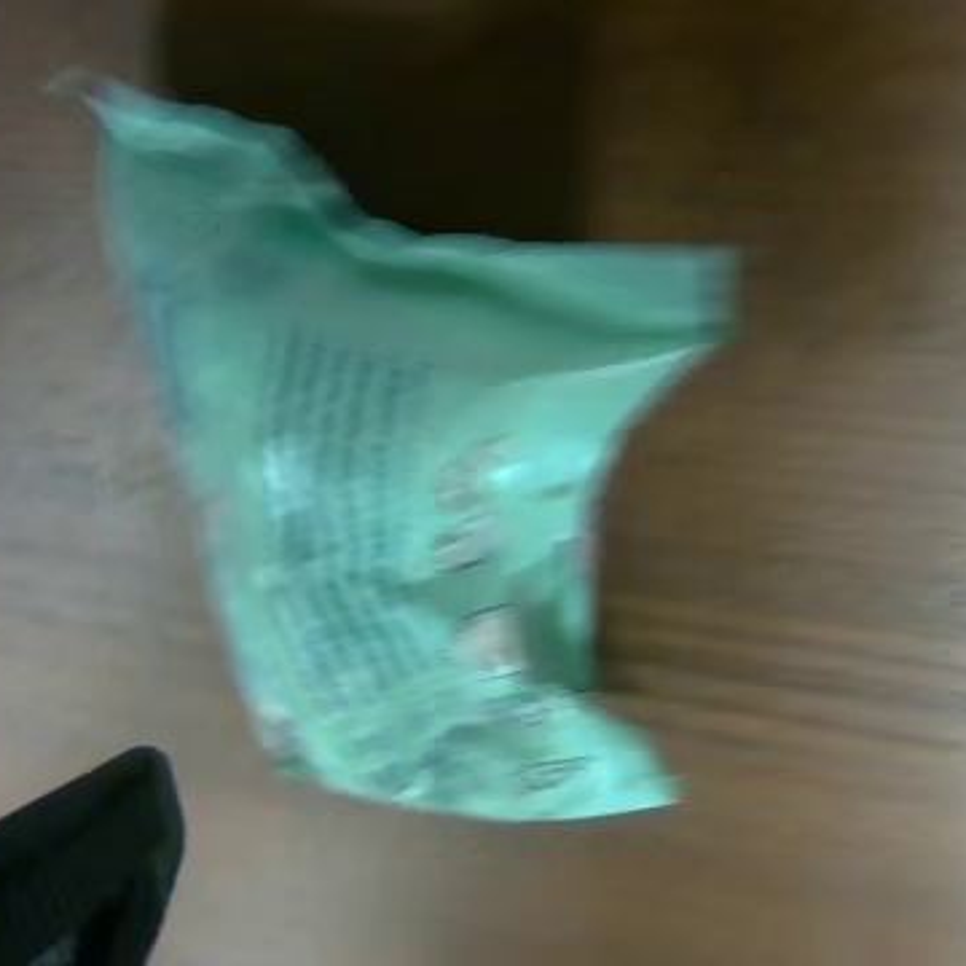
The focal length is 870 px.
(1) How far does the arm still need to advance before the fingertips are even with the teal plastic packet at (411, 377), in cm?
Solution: 2.1
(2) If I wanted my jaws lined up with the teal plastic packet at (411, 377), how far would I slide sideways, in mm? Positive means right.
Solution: -21
